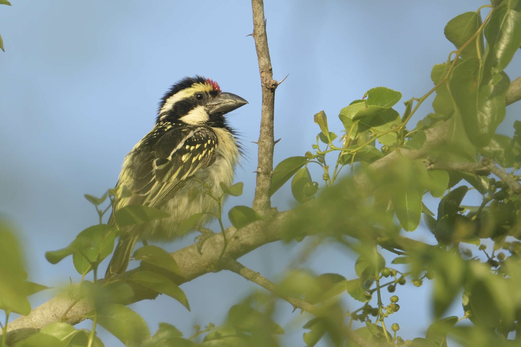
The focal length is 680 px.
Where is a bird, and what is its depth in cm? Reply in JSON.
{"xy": [178, 164], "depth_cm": 39.1}
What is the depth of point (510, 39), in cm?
22.3
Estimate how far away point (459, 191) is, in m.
0.259
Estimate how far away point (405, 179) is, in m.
0.177
